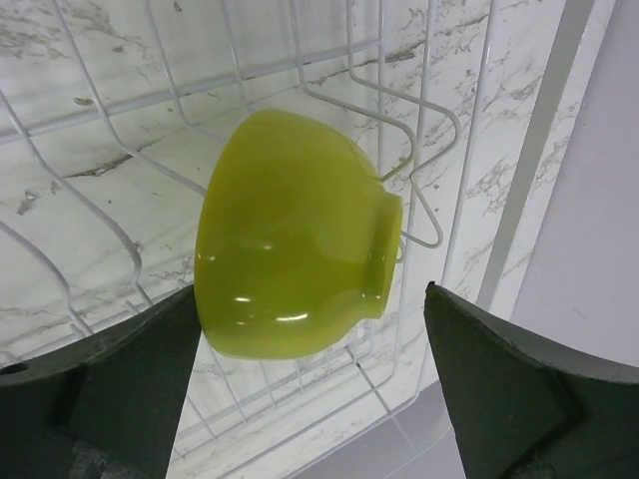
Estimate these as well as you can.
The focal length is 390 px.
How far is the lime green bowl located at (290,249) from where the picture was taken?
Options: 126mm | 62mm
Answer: 126mm
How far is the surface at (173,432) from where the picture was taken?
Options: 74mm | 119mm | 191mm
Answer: 119mm
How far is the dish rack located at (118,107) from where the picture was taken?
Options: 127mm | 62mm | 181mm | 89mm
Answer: 181mm
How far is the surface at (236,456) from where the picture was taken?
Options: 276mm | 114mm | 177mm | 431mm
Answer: 431mm
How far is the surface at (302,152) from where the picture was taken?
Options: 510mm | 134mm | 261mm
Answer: 134mm
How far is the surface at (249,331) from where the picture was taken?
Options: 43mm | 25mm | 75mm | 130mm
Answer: 130mm
